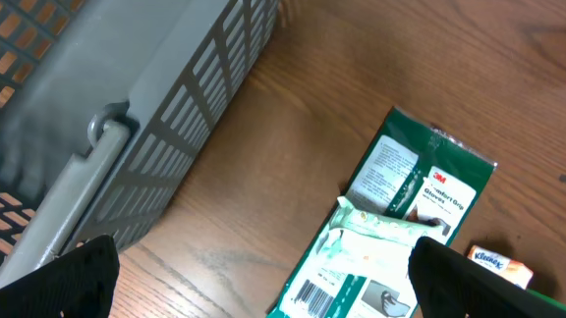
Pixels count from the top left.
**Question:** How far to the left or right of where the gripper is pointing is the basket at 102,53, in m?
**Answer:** Left: 0.201 meters.

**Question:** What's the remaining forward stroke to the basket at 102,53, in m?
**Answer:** 0.340 meters.

